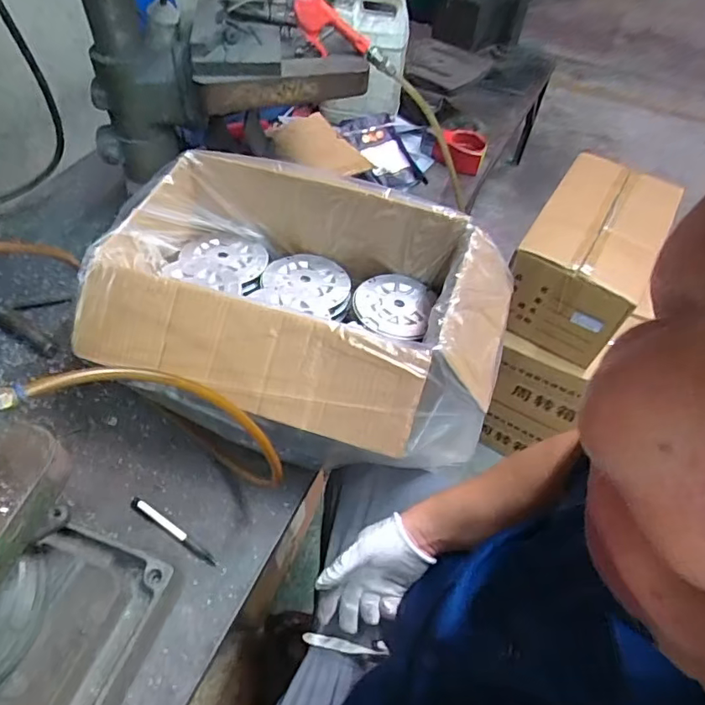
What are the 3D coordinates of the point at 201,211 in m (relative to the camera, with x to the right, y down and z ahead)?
(-0.227, -0.211, 0.797)

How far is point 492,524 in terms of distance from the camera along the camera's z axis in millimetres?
554

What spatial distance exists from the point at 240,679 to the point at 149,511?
48.0cm

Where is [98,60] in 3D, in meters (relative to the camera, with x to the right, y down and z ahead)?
(-0.371, -0.427, 0.775)

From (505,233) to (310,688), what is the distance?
1.820 metres

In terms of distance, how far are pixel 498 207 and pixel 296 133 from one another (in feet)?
4.086

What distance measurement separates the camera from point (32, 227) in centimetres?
101.3

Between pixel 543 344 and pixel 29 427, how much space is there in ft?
3.290

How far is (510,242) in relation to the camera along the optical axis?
2.038 metres

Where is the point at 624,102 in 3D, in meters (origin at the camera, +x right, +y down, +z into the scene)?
(1.207, -1.107, 2.353)

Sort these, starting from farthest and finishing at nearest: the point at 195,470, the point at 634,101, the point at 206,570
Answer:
the point at 634,101 → the point at 195,470 → the point at 206,570

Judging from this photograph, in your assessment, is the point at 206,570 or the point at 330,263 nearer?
the point at 206,570

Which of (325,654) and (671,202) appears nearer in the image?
(325,654)

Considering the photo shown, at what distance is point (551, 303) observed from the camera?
1.073 metres

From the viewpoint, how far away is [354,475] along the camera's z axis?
2.374 ft

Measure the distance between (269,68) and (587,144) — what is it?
198.0cm

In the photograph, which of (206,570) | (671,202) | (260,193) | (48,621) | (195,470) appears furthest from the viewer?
(671,202)

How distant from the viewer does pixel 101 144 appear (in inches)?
34.32

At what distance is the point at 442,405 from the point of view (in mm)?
613

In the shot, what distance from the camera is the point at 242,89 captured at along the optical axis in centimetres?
76.4

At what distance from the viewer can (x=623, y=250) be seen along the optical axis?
1010 millimetres

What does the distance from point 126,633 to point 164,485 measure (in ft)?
0.611

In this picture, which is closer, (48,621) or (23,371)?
(48,621)
